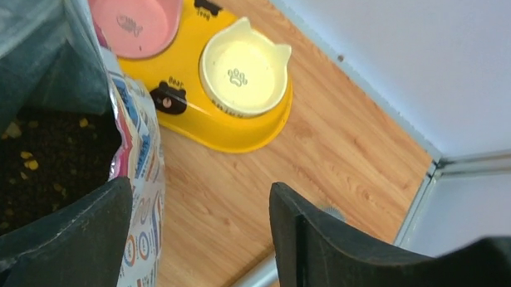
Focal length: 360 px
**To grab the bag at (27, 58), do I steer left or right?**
left

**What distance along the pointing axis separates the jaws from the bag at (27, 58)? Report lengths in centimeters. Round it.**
9cm

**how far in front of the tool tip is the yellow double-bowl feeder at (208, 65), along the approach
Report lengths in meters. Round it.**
0.32m

